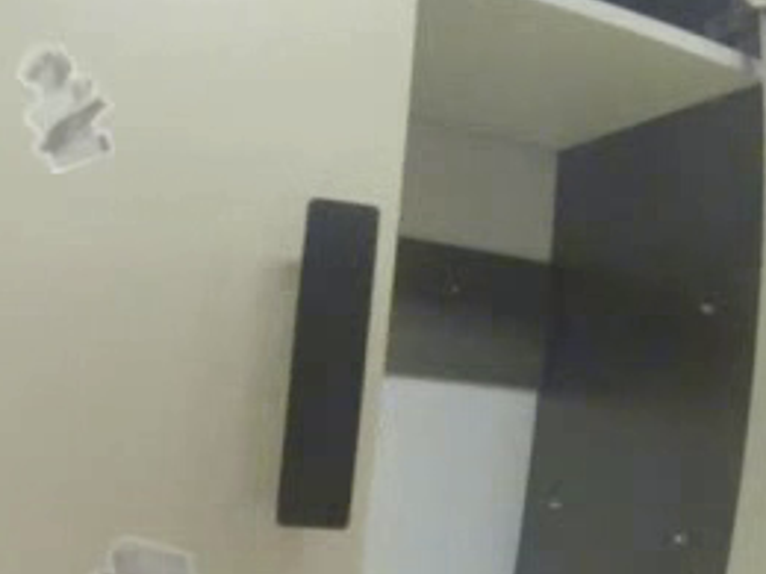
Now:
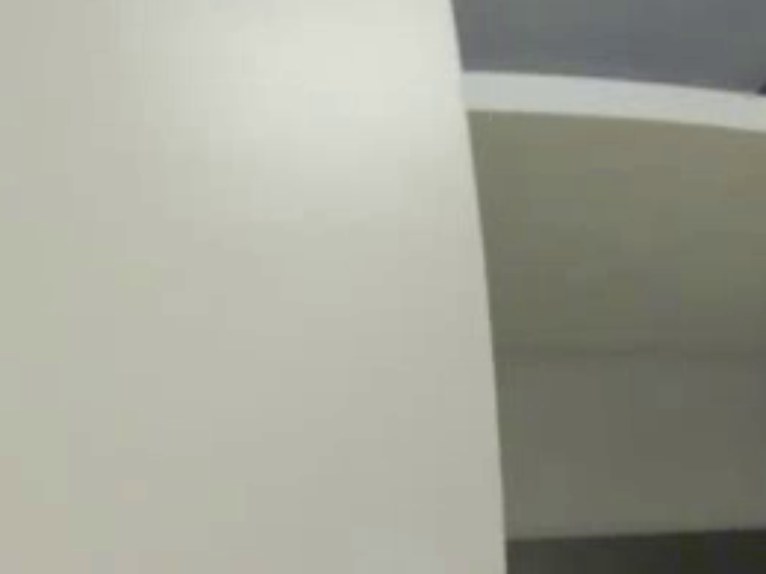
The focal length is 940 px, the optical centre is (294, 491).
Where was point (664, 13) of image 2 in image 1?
out of view
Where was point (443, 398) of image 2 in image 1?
[388, 95]
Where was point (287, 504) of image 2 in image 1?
[315, 124]
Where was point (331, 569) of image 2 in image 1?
[331, 154]
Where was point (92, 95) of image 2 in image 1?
out of view
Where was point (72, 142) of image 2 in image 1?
out of view
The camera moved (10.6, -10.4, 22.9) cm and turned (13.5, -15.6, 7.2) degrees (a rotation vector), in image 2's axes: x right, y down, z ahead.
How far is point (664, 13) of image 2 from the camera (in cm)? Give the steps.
Same point in image 1: out of view, so can't triangulate
Depth by eye ≈ 37.9 cm
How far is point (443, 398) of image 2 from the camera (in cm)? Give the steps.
Same point in image 1: (388, 95)
Lens distortion: too large to triangulate
Depth by eye ≈ 19.8 cm
